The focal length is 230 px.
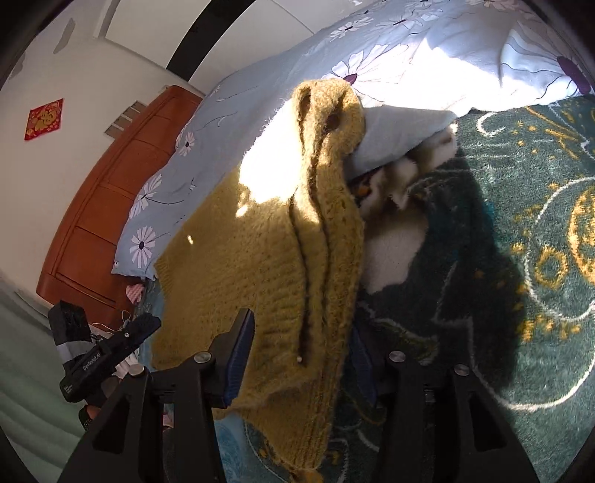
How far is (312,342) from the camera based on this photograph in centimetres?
11.5

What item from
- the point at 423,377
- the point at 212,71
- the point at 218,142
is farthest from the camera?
the point at 212,71

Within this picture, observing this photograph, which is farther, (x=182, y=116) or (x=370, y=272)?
(x=182, y=116)

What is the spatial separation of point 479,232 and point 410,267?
0.041 meters

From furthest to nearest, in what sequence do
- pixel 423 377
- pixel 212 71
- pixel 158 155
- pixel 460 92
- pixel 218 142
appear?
1. pixel 212 71
2. pixel 158 155
3. pixel 218 142
4. pixel 460 92
5. pixel 423 377

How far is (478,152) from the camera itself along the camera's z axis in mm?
93

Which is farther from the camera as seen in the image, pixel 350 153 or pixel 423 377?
pixel 350 153

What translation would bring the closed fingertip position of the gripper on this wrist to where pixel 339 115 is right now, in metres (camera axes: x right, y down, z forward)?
(0.032, -0.146, 0.022)

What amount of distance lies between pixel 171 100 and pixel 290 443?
190.4 cm

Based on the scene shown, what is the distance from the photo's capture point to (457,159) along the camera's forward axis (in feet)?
0.339

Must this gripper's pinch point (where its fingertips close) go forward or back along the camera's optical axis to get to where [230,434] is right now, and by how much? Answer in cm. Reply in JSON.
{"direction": "forward", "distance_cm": 2.3}

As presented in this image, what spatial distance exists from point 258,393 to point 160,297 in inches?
22.14

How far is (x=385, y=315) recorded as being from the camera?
10.6 centimetres

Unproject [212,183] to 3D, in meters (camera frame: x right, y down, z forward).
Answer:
(-0.217, -0.192, 0.553)

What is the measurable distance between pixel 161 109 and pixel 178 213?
1027 mm

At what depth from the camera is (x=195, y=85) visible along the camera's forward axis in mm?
1459

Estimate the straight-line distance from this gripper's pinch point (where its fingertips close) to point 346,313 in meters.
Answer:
0.031

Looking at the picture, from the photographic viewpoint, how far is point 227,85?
1.039m

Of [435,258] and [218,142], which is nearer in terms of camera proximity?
[435,258]

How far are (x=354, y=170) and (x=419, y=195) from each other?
5.7 centimetres

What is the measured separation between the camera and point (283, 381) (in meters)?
0.114

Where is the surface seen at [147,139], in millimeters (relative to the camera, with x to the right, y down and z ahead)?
(-918, -722, 1065)

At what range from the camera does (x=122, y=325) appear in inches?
33.04

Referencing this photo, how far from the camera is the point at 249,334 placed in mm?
105

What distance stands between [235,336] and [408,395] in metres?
0.073

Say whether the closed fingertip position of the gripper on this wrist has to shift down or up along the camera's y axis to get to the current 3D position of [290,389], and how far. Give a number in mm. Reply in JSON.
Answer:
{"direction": "down", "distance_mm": 39}

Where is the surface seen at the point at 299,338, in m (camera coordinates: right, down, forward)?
(0.002, 0.044, 0.120)
